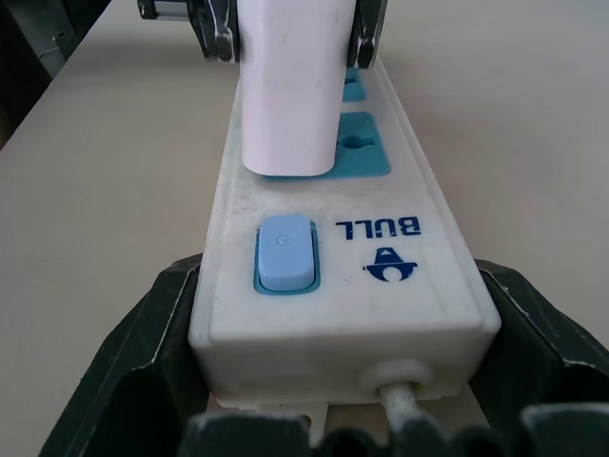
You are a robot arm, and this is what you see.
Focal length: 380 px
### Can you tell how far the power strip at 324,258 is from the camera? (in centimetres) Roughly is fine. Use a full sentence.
The distance between the lens and the power strip at 324,258 is 8 centimetres.

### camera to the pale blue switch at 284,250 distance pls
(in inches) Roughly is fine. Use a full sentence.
The distance from the camera to the pale blue switch at 284,250 is 3 inches.

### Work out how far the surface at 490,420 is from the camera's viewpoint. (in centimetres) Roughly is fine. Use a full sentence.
In camera coordinates, the surface at 490,420 has a depth of 7 centimetres.

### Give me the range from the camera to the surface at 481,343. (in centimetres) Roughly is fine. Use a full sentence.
The camera is separated from the surface at 481,343 by 7 centimetres.

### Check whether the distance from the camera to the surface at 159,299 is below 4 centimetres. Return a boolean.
false

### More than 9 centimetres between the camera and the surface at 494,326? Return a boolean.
false

